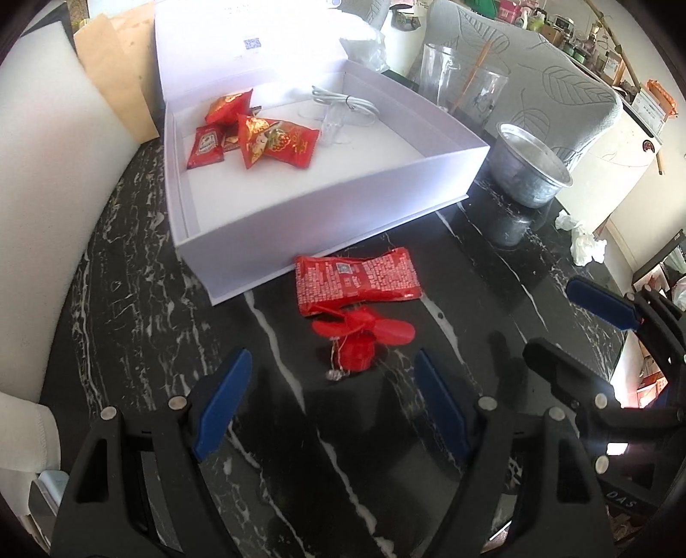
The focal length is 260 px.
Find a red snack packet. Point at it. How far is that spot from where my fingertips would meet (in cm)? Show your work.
Where the fingertips would meet: at (333, 345), depth: about 13.1 cm
Red snack packet: at (334, 283), depth: about 15.2 cm
Forward = object depth - fingertip depth = 15.2 - 13.1 = 2.1 cm
Right of the fingertips: about 0.1 cm
Down from the fingertips: about -3.0 cm
Straight-line distance = sqrt(forward^2 + right^2 + down^2) = sqrt(2.1^2 + 0.1^2 + (-3.0)^2) = 3.7 cm
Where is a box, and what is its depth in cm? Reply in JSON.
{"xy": [239, 225], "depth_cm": 11.4}
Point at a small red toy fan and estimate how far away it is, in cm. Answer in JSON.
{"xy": [360, 328], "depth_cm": 12.3}
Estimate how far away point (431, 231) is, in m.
0.189
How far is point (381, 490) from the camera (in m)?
0.105
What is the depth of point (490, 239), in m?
0.190
